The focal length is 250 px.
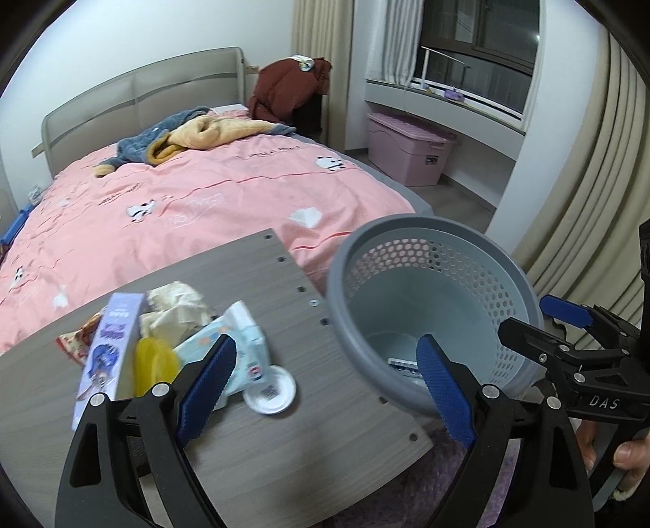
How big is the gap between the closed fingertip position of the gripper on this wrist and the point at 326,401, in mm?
83

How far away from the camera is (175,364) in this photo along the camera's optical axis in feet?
0.482

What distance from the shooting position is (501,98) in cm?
118.6

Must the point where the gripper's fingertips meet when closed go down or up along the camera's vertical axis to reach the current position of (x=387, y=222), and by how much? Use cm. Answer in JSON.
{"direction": "up", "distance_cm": 10.5}

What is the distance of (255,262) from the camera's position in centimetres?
28.3

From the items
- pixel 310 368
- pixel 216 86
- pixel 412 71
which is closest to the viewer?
pixel 310 368

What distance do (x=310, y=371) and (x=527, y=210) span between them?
1416 millimetres

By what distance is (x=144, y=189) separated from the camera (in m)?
0.554

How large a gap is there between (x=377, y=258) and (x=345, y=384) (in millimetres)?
196

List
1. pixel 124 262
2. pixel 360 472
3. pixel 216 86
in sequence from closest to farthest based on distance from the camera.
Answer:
pixel 360 472 → pixel 124 262 → pixel 216 86

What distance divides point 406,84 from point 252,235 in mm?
2381

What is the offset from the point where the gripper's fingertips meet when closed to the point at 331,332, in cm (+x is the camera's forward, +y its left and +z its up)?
(9.7, -0.5, -1.6)

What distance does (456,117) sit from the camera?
1.250m

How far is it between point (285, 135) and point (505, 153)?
130.3 cm

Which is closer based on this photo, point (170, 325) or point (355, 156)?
point (170, 325)

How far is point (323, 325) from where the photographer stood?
0.233 meters

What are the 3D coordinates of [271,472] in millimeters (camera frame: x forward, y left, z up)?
(140, 40, -144)

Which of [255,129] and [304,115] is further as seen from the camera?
[304,115]

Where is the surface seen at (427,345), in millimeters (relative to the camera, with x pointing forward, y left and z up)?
(101, -45, -30)

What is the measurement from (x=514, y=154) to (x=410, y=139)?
28.73 inches

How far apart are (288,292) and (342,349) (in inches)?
3.24

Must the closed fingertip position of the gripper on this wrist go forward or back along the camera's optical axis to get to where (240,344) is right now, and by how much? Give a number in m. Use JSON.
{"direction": "forward", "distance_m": 0.045}

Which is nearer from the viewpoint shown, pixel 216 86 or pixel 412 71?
pixel 216 86

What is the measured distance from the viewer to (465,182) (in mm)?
1789

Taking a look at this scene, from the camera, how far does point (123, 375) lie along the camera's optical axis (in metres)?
0.140

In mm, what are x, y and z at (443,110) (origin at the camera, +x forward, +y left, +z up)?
(1305, -807, 1152)

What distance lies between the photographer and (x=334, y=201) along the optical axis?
532 millimetres
